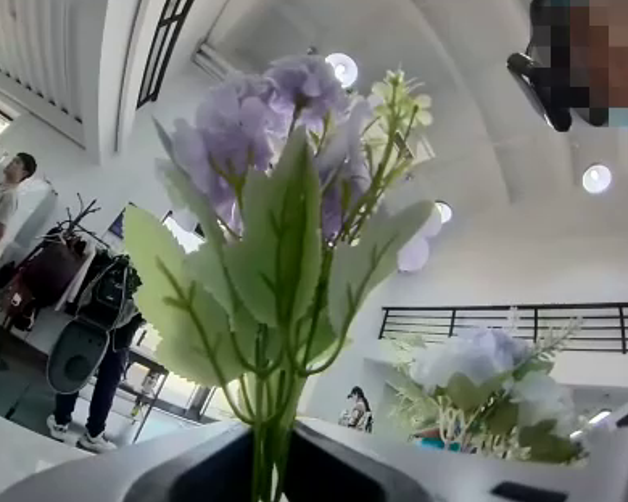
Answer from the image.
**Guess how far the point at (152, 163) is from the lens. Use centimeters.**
275.6

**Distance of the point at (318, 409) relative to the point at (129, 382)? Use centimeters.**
337.6

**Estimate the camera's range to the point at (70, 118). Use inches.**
78.2

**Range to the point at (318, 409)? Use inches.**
153.4

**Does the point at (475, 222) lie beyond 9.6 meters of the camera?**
No.

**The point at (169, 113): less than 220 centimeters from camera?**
No.

